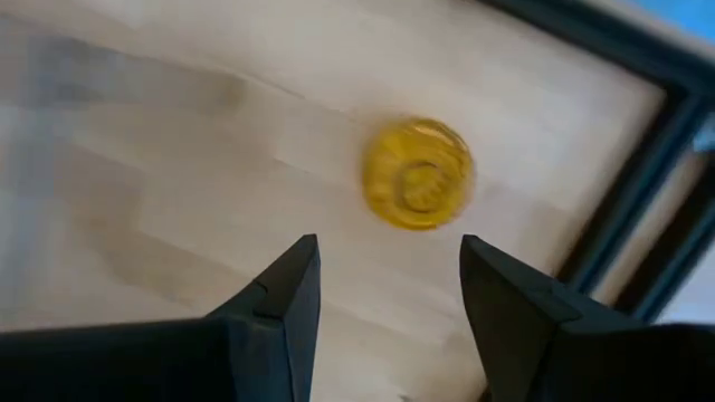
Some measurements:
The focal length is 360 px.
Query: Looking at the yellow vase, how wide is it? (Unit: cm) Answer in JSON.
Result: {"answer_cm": 8}
